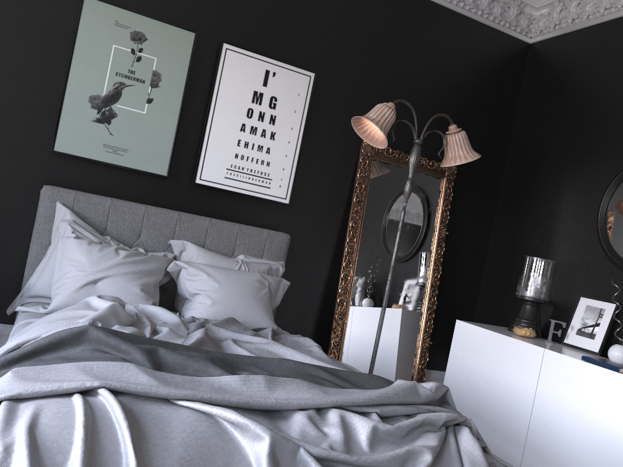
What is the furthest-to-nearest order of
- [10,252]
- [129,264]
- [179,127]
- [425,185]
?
[425,185]
[179,127]
[10,252]
[129,264]

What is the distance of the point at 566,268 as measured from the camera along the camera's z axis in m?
4.63

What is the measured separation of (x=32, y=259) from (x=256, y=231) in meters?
1.54

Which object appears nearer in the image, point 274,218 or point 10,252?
point 10,252

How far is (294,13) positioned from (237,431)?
3.56m

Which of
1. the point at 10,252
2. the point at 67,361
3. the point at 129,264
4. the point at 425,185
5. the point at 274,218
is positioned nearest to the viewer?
the point at 67,361

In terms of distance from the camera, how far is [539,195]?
5025 millimetres

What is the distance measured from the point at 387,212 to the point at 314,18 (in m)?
1.68

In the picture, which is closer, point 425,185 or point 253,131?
point 253,131

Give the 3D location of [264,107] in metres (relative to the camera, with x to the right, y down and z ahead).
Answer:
(-0.36, -0.96, 4.40)

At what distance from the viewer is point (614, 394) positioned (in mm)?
3355

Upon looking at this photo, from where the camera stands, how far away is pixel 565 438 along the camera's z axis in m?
3.59

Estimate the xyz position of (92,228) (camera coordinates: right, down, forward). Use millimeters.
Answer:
(-1465, -37, 3835)

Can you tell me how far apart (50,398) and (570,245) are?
410 cm

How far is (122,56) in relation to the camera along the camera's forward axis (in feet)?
13.0

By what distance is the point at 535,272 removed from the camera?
4550mm

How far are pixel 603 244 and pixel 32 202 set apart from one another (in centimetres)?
408

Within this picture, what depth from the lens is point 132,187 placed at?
13.4 feet

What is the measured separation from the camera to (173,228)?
406 cm

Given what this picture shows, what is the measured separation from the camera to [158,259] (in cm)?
370

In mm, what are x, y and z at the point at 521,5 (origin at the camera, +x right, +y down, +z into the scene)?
(1924, -2097, 5317)

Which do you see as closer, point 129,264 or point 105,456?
point 105,456

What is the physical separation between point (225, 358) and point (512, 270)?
11.4 ft
